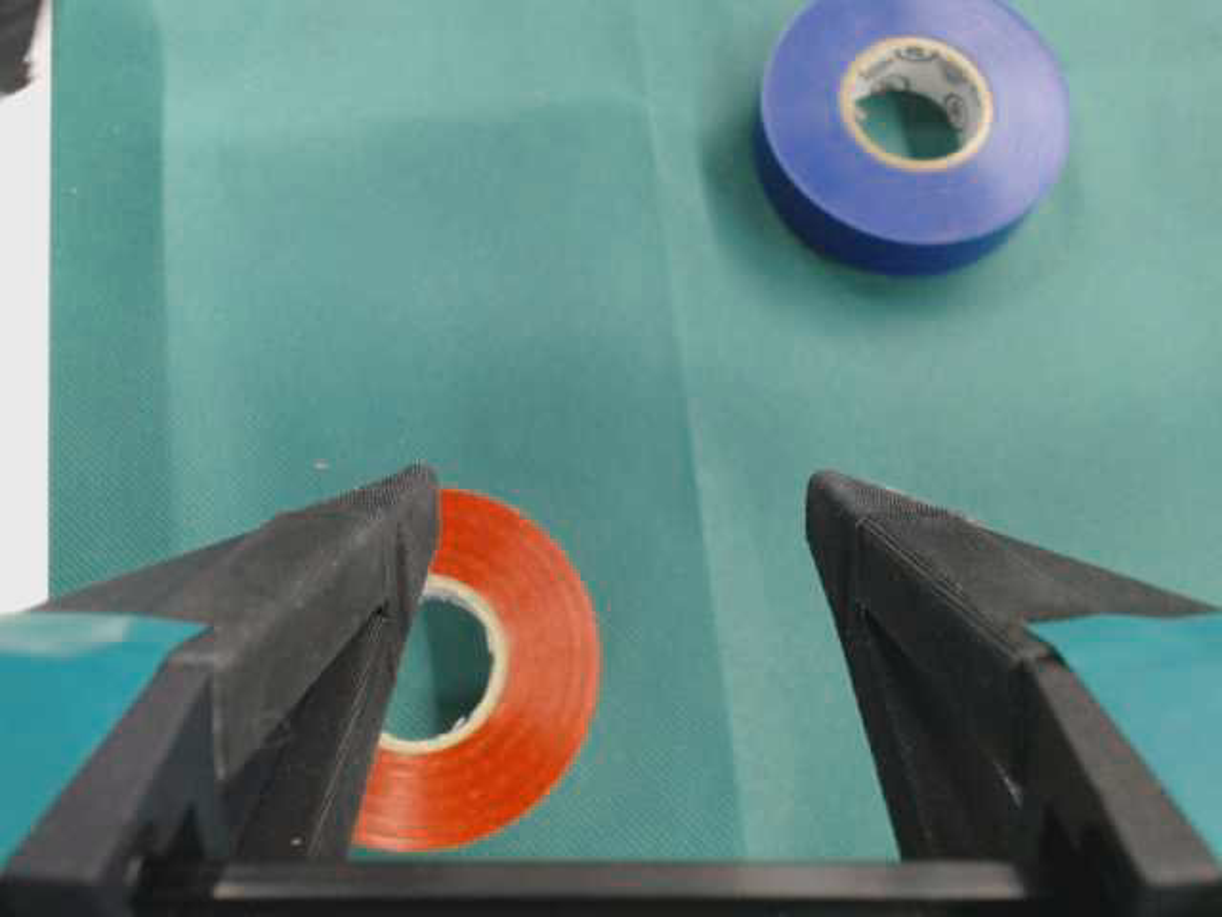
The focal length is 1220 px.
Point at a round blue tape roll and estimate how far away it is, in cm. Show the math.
Position in the image: (881, 211)
Edges: (758, 137), (1068, 137)
Size in pixels = 1068 − 758 = 310 px
Physical size ≈ 7.6 cm
Distance = focal length × physical size ÷ size in pixels = 1220 × 7.6 ÷ 310 = 29.9 cm
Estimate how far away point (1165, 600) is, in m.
0.104
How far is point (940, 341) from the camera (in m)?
0.295
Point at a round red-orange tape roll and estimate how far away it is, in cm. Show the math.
Position in the image: (443, 791)
Edges: (455, 844), (537, 526)
Size in pixels = √((537 − 455)² + (844 − 526)²) = 328 px
Physical size ≈ 6.7 cm
Distance = focal length × physical size ÷ size in pixels = 1220 × 6.7 ÷ 328 = 24.9 cm
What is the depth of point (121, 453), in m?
0.281
